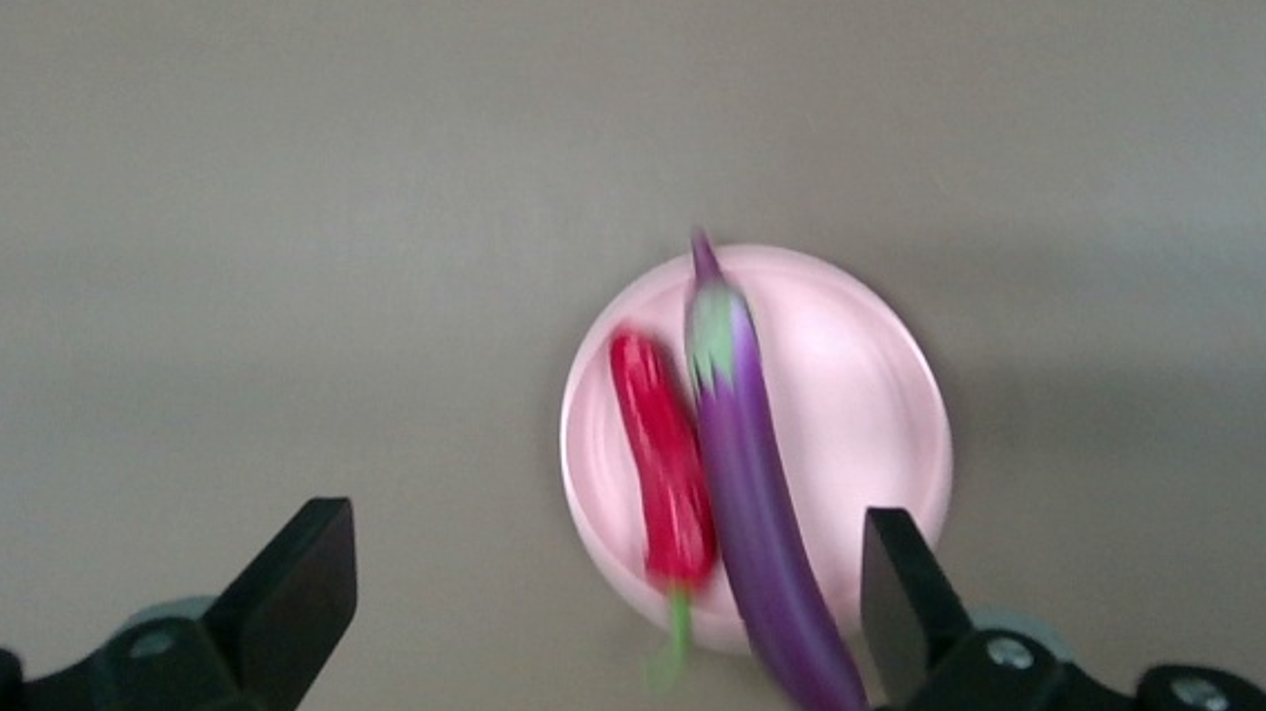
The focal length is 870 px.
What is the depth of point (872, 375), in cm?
45.7
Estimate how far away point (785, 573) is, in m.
0.41
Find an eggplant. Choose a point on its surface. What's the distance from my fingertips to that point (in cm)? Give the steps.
Where the fingertips would meet: pixel (610, 556), depth ~ 16.4 cm
Eggplant: pixel (758, 513), depth ~ 41.0 cm
Forward = object depth - fingertip depth = 41.0 - 16.4 = 24.6 cm
Right of the fingertips ~ 5.5 cm
Down from the fingertips ~ 7.2 cm
Straight-line distance = sqrt(forward**2 + right**2 + down**2) = sqrt(24.6**2 + 5.5**2 + 7.2**2) = 26.2 cm
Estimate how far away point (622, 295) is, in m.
0.46
